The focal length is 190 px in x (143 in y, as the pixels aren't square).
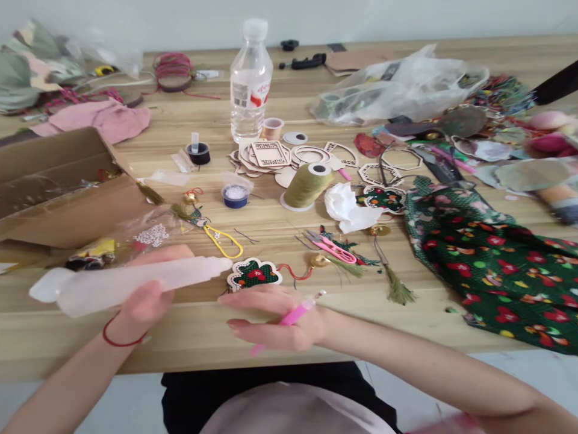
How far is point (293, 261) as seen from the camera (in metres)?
0.317

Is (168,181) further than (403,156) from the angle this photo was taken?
No

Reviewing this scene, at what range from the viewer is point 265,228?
33.3 centimetres

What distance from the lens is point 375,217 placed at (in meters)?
0.360

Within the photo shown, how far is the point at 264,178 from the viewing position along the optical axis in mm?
385

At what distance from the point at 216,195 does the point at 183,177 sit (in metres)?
0.089

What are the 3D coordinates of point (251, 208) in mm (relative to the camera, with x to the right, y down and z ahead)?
(-70, -20, 347)

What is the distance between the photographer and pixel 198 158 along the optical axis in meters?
0.364

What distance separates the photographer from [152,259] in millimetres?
145

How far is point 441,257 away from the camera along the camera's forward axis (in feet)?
1.191

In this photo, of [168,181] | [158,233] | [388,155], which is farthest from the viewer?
[388,155]

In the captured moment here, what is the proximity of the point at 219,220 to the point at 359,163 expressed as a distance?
0.340 metres

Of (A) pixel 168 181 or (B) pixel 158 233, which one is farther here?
(A) pixel 168 181

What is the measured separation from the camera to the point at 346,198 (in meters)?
0.365

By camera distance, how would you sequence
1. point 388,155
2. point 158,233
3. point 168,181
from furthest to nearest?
1. point 388,155
2. point 168,181
3. point 158,233

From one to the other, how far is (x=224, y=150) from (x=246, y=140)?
0.211 ft

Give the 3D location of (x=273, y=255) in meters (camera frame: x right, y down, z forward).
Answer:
(-0.026, 0.083, 0.312)

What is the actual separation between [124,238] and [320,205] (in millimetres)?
362

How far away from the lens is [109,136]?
1.087ft

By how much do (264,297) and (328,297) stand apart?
182mm

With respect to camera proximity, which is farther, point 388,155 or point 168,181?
point 388,155

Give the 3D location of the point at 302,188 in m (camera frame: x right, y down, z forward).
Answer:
(0.017, -0.057, 0.302)

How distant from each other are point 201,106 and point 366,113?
1.371ft
